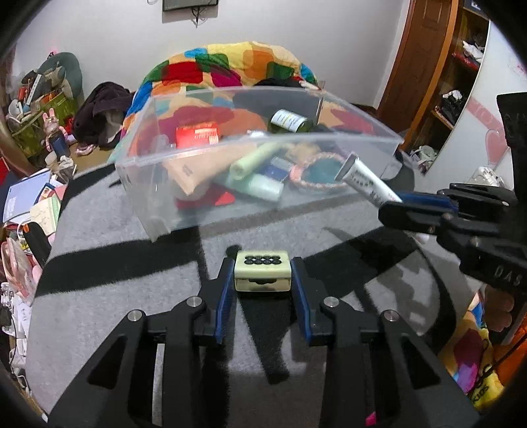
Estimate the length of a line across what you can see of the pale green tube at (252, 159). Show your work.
Actual size ≈ 3.8 cm
Endpoints: (231, 176), (277, 142)
Size in pixels = sqrt((277 - 231)^2 + (176 - 142)^2) = 57 px
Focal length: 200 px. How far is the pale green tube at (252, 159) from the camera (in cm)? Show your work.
Depth = focal length * actual size / size in pixels = 200 * 3.8 / 57 = 13.3 cm
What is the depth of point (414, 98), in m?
1.395
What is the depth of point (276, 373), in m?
0.091
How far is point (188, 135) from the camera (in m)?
0.213
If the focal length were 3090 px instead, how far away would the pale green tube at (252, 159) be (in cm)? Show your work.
Depth = focal length * actual size / size in pixels = 3090 * 3.8 / 57 = 206.0 cm
